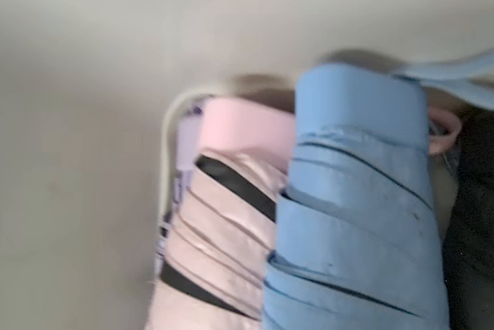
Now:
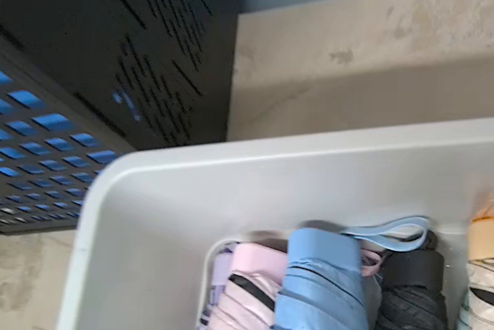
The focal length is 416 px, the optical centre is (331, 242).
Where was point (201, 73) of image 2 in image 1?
out of view
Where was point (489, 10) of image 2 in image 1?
out of view
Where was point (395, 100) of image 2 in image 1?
out of view
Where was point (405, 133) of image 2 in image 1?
out of view
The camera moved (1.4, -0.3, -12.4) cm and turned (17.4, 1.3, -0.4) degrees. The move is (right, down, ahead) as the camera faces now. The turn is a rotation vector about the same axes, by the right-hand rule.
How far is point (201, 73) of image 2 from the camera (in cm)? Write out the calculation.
Same point in image 1: out of view, so can't triangulate
Estimated depth ≈ 36.4 cm
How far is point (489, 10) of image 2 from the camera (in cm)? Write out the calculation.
Same point in image 1: out of view, so can't triangulate
Estimated depth ≈ 37.4 cm
